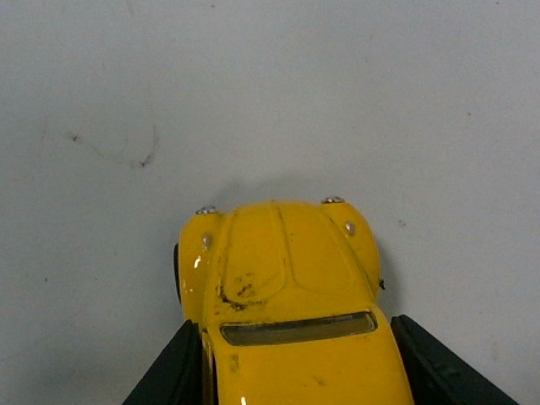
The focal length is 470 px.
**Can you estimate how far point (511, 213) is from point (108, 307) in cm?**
The distance is about 12.2 centimeters.

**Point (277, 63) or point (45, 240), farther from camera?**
Probably point (277, 63).

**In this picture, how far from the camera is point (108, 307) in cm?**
It's about 11.6 centimeters away.

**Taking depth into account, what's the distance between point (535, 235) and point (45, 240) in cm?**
My estimate is 14.3 centimeters.

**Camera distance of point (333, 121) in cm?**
It's about 15.8 centimeters away.

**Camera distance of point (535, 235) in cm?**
It's roughly 14.7 centimeters from the lens.

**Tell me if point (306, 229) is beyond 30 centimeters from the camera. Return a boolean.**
False

